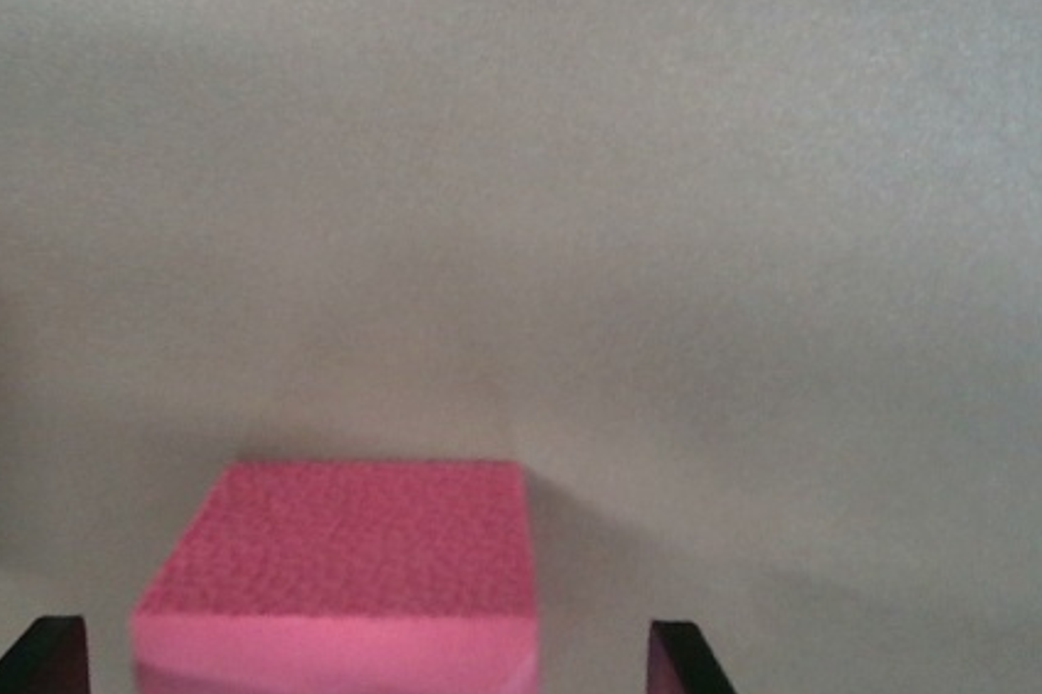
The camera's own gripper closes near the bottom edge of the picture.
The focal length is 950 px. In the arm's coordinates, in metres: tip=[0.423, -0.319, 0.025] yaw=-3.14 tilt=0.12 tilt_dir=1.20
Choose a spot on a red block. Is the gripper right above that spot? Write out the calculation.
Red block: at (349, 626)
Spot straight below the gripper: (367, 674)
Offset right in the picture ≈ 0.000 m
Offset up in the picture ≈ 0.023 m
Picture right, in the arm's axes = (cos(yaw), sin(yaw)) = (cos(-3.14), sin(-3.14)) = (-1.000, -0.002)
Picture up, in the arm's axes = (-sin(yaw), cos(yaw)) = (0.002, -1.000)
Move = offset right × picture right + offset up × picture up = 0.000 × (-1.000, -0.002) + 0.023 × (0.002, -1.000) = (0.000, -0.023) m
Target = tip + move = (0.423, -0.319) + (0.000, -0.023) = (0.423, -0.342) m
Distance to move = √(0.000² + (-0.023)²) = 0.023 m
Lined up (within 0.02 m)? 0.023 ≥ 0.02, so no
